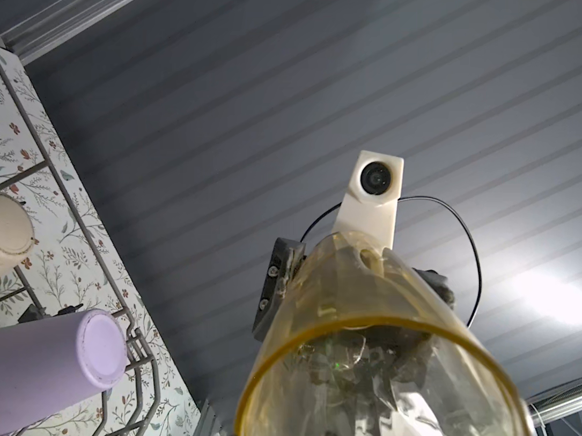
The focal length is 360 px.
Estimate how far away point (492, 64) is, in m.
0.635
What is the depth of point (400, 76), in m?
0.646
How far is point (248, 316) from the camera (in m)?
0.745
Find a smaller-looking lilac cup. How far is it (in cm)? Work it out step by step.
Location: (38, 364)
Edge pixels: (1, 328), (37, 420)
Apparent span = √((37 − 1)² + (420 − 328)²) = 99 px
Physical span ≈ 7.4 cm
Depth = focal length × physical span / apparent span = 360 × 7.4 / 99 = 26.9 cm
